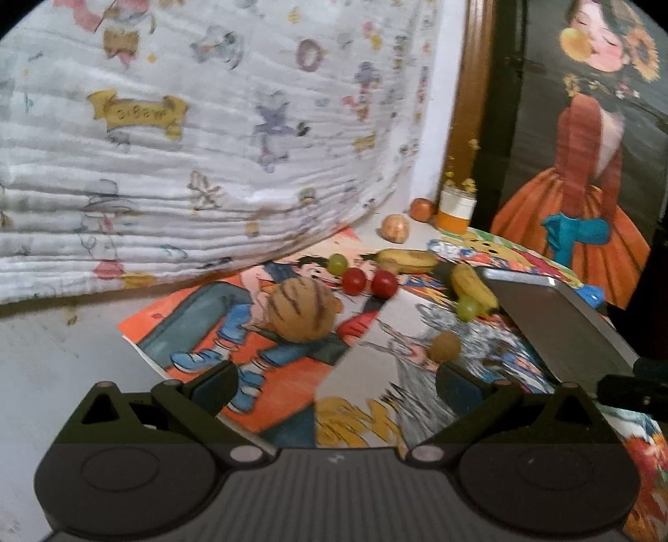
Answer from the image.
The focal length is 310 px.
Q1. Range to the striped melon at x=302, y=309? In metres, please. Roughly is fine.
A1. approximately 0.21 m

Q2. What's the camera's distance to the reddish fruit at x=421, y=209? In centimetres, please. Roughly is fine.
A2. approximately 72 cm

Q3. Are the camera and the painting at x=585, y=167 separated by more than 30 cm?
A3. yes

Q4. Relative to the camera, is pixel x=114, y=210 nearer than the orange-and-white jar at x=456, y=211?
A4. yes

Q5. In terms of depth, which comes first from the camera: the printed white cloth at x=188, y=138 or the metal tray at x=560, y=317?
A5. the printed white cloth

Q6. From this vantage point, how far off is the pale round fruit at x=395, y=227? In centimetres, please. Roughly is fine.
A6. approximately 53 cm

